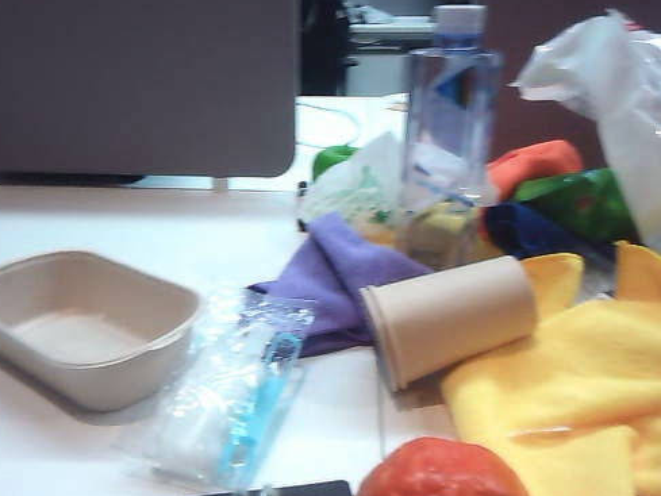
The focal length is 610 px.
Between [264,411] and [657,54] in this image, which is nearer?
[264,411]

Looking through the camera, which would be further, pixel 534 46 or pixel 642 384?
pixel 534 46

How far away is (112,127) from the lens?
2.442 feet

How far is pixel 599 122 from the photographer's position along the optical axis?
52.4 centimetres

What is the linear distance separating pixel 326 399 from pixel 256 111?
17.06 inches

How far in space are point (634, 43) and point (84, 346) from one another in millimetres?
486

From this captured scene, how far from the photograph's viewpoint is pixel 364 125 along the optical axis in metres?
1.145

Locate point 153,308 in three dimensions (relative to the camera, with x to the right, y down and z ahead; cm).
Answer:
(-13.1, 4.5, 44.7)

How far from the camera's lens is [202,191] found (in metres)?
0.789

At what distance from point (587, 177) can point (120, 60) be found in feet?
1.690

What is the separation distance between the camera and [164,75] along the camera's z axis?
0.713 metres

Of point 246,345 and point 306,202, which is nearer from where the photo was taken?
point 246,345

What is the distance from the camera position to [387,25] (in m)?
3.327

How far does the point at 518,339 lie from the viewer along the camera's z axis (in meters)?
0.396

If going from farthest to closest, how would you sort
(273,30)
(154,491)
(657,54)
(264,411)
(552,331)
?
(273,30)
(657,54)
(552,331)
(264,411)
(154,491)

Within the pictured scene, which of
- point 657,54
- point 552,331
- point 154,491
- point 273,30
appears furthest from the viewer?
point 273,30

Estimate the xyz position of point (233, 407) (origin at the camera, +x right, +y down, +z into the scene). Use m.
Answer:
(-0.056, 0.091, 0.345)

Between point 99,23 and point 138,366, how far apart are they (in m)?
0.478

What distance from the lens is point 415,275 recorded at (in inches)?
17.95

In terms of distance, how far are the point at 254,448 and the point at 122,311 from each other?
0.185m

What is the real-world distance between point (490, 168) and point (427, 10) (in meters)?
3.248

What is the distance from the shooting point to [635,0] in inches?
26.52

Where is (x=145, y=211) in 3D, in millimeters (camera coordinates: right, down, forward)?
(-219, -43, 720)
